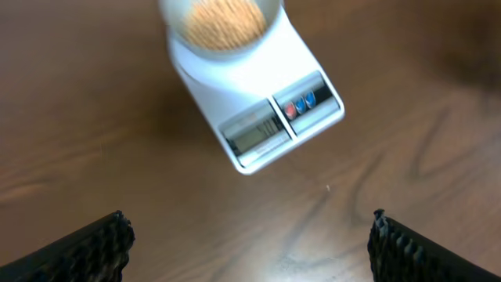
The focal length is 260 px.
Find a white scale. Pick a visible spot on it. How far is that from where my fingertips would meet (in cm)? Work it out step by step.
Where the fingertips would meet: pixel (250, 231), depth ~ 9.5 cm
White scale: pixel (264, 95), depth ~ 30.0 cm
Forward = object depth - fingertip depth = 30.0 - 9.5 = 20.5 cm
Right of the fingertips ~ 1.5 cm
Down from the fingertips ~ -8.8 cm
Distance = sqrt(forward**2 + right**2 + down**2) = sqrt(20.5**2 + 1.5**2 + (-8.8)**2) = 22.4 cm
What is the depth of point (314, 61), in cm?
31.3
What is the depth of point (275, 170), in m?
0.30
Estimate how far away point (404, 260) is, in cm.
7.8
